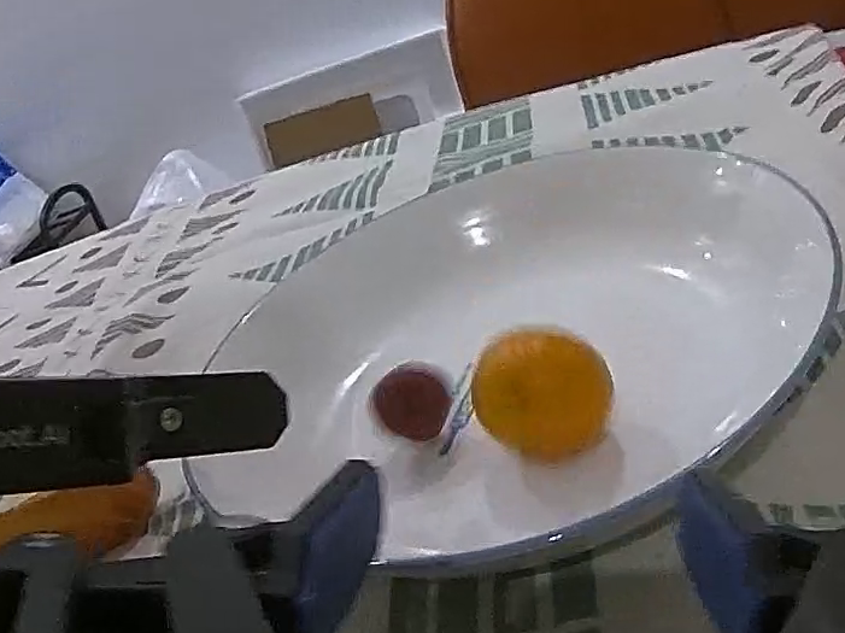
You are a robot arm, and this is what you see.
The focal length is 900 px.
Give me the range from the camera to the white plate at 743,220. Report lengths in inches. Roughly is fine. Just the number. 12
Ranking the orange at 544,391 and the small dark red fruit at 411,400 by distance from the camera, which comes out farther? small dark red fruit
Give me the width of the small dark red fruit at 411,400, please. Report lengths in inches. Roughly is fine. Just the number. 1
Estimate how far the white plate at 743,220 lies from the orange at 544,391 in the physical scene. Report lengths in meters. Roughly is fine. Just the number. 0.10
